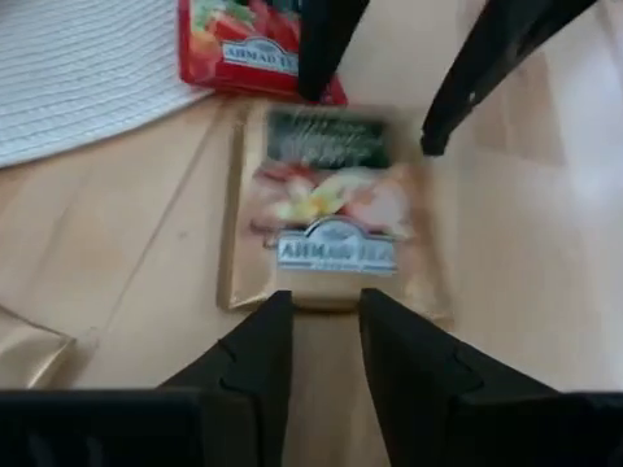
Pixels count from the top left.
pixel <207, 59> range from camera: 151 mm.
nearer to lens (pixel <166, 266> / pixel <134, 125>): Pixel <166, 266>.
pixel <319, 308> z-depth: 118 mm.
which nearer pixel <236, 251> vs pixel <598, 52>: Pixel <236, 251>.
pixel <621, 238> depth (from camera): 150 mm.
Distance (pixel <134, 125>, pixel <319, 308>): 90 mm.
